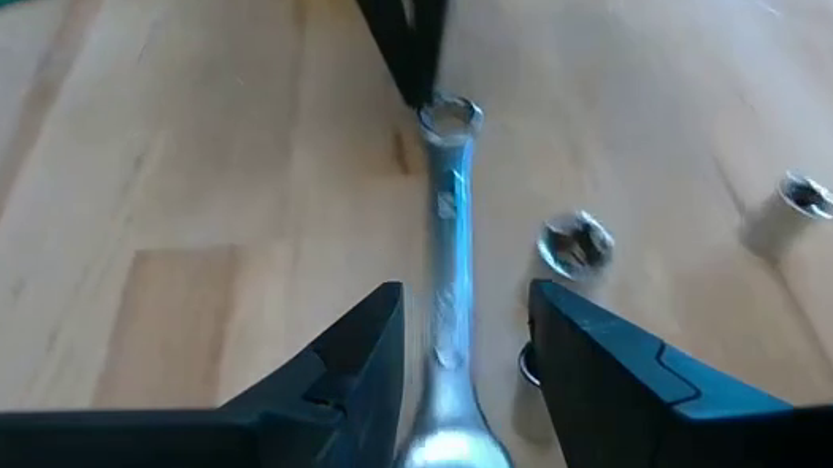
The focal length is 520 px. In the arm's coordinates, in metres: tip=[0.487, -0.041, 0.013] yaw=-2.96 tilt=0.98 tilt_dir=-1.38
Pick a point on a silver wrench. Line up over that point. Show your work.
Silver wrench: at (452, 456)
Spot straight below the gripper: (468, 341)
Error right in the image ≈ -0.005 m
Error up in the image ≈ -0.027 m
Image right, in the arm's axes = (cos(yaw), sin(yaw)) = (cos(-2.96), sin(-2.96)) = (-0.984, -0.181)
Image up, in the arm's axes = (-sin(yaw), cos(yaw)) = (0.181, -0.984)
Move = error right × image right + error up × image up = -0.005 × (-0.984, -0.181) + (-0.027) × (0.181, -0.984) = (0.000, 0.027) m
Goal = tip + move = (0.487, -0.041) + (0.000, 0.027) = (0.487, -0.014) m
Length of the move = √(0.000² + 0.027²) = 0.027 m
Lined up before moving (within 0.02 m)? 0.027 ≥ 0.02, so no
